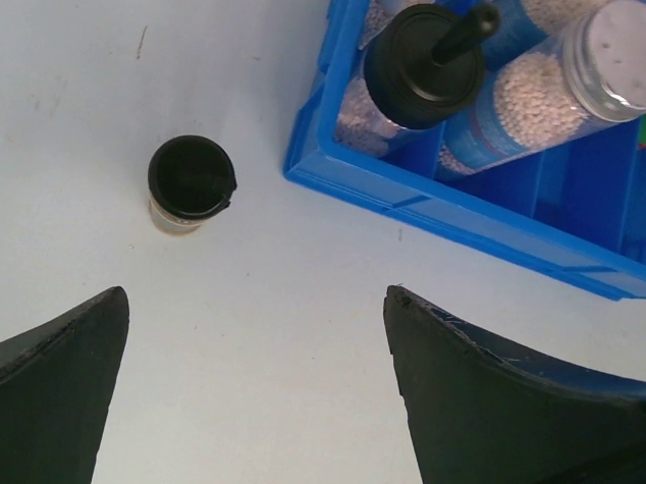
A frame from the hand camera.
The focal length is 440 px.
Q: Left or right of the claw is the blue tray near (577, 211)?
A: right
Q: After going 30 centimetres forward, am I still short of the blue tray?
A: no
